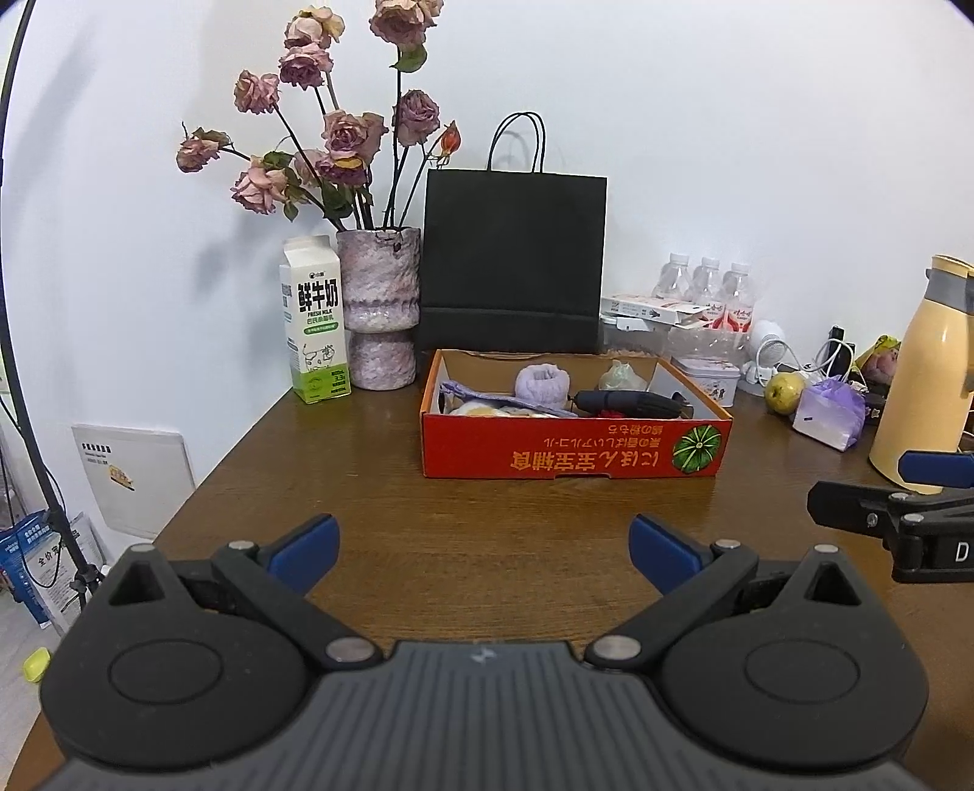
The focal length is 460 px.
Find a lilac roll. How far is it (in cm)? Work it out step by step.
Location: (543, 384)
Edges: (517, 376), (568, 391)
Size in the image = sqrt((568 - 517)**2 + (391 - 376)**2) = 53 px
Actual size ~ 7.1 cm
Distance from the camera = focal length * actual size / size in the image = 460 * 7.1 / 53 = 61.6 cm
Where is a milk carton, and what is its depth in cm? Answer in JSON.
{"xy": [315, 329], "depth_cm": 59.4}
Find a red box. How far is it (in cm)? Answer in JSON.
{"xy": [576, 448], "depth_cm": 44.2}
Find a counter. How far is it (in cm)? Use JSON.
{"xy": [378, 487], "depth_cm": 43.9}
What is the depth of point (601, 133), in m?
0.631
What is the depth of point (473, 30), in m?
0.560
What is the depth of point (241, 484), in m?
0.426
